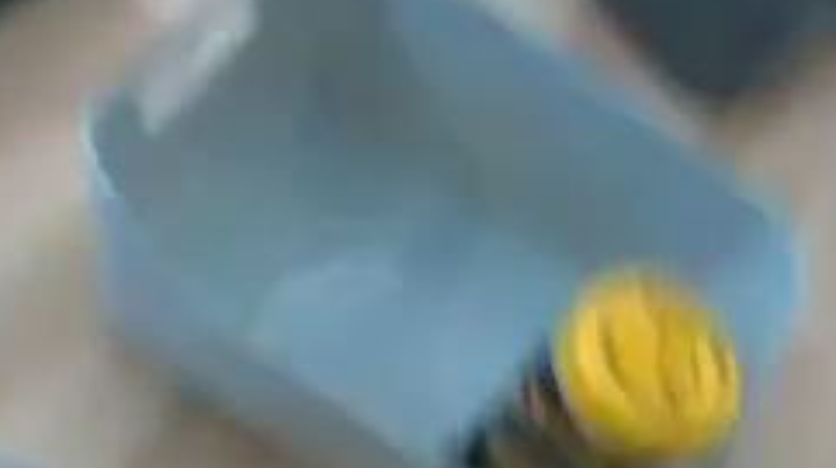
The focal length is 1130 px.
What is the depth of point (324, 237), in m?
0.389
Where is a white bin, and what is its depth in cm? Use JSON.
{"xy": [379, 171], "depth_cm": 40.9}
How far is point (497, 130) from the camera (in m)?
0.387
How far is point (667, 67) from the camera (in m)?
0.500
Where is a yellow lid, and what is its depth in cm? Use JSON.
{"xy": [640, 355], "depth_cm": 28.2}
